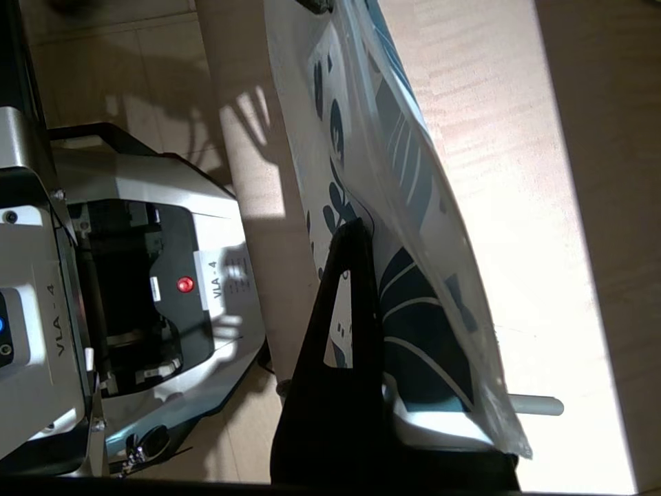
Relative to the camera, point [533, 193] sits at a depth of twenty-eight centimetres.
The photo places point [638, 271] at a depth of twenty-nine centimetres.
Measured from the camera, point [226, 394] is seventy-seven centimetres away.
Between point [24, 255] and point [649, 67], the lens is nearest to point [649, 67].
From the look of it, point [582, 237] is twenty-nine centimetres from the camera.
The distance between the camera and point [568, 259] comes out to twenty-nine centimetres.
The direct distance between point [24, 255] and point [638, 271] works out to forty-four centimetres.
The distance separating point [582, 237] and point [226, 394] is roughly sixty-four centimetres.
